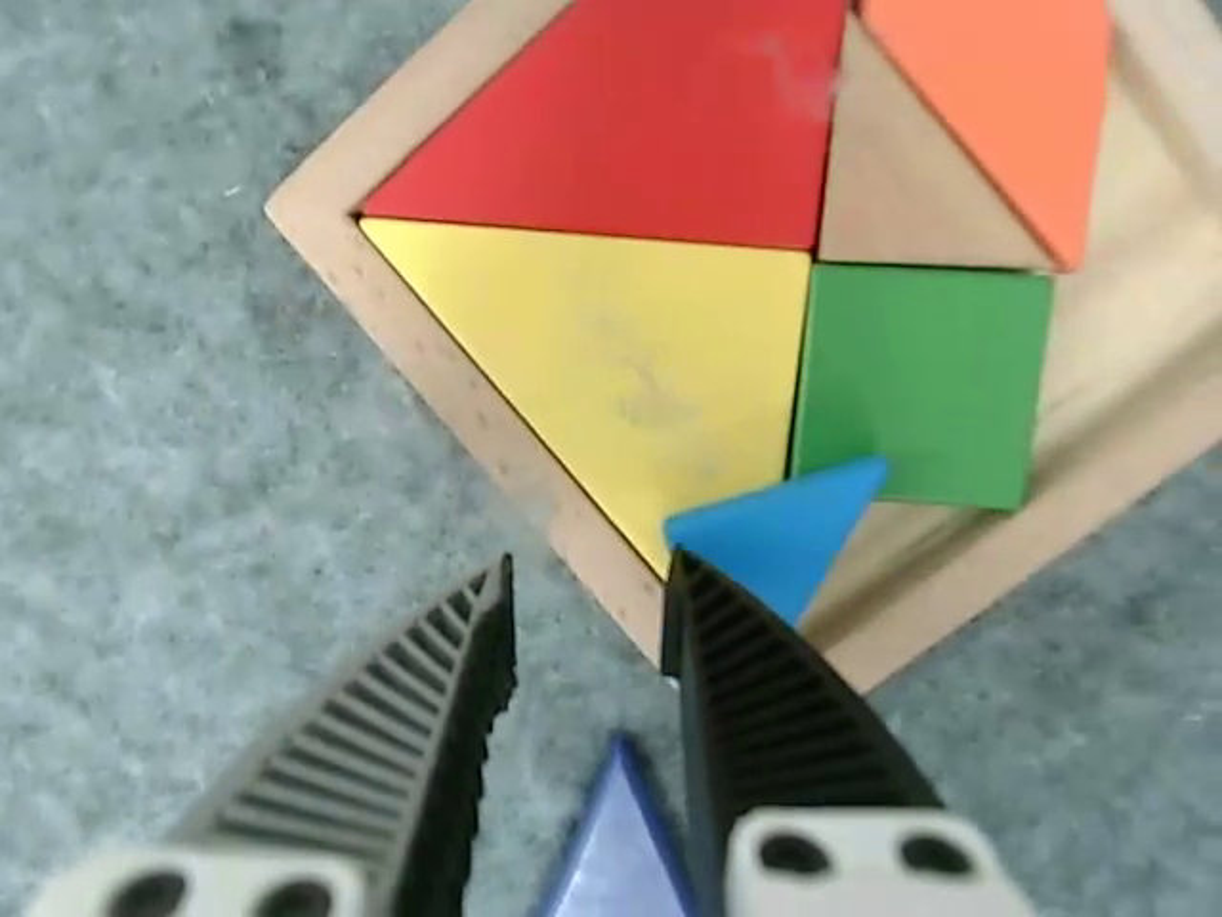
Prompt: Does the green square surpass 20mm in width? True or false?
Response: True

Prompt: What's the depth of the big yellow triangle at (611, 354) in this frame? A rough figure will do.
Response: 133mm

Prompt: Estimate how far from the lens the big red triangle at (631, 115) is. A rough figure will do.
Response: 126mm

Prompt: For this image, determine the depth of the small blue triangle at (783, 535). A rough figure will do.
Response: 132mm

